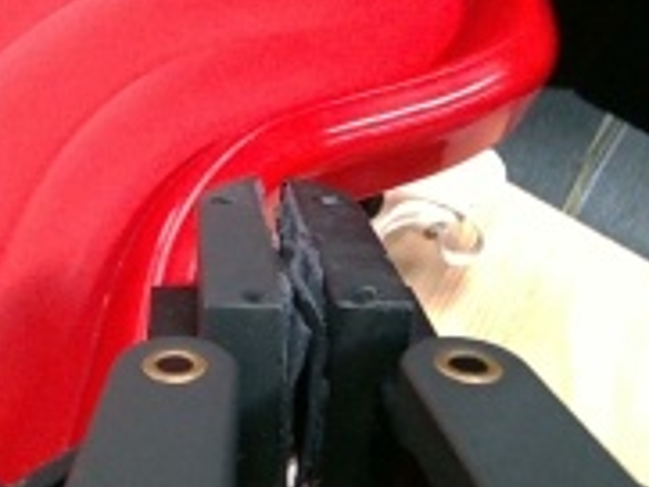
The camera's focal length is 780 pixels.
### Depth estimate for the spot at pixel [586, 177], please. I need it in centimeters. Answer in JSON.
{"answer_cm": 165.6}

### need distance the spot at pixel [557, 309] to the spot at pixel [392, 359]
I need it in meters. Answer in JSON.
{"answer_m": 0.504}

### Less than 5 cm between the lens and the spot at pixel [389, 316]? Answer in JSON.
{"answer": false}

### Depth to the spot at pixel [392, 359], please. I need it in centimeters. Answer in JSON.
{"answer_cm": 8.3}

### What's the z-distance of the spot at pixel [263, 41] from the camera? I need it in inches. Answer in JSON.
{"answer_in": 6.4}

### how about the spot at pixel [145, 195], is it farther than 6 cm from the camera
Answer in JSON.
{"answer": true}

